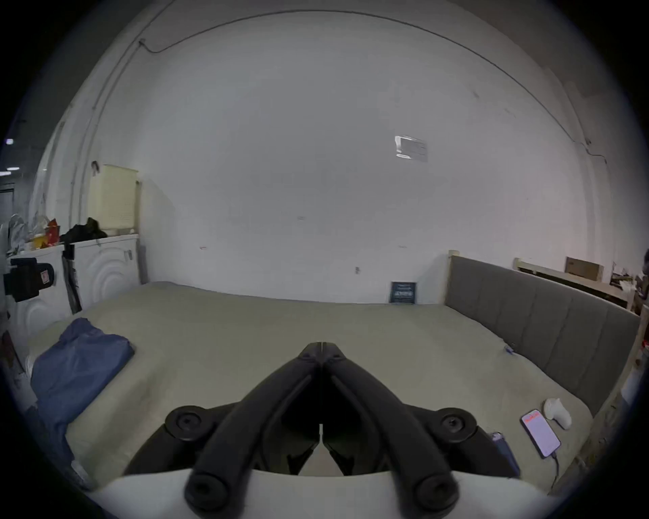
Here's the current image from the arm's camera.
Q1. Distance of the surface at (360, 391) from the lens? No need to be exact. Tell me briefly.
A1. Looks like 63 mm.

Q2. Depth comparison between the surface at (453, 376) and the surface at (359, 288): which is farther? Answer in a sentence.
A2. The surface at (359, 288) is further.

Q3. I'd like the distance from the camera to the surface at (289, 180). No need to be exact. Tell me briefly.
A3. Roughly 1027 mm from the viewpoint.

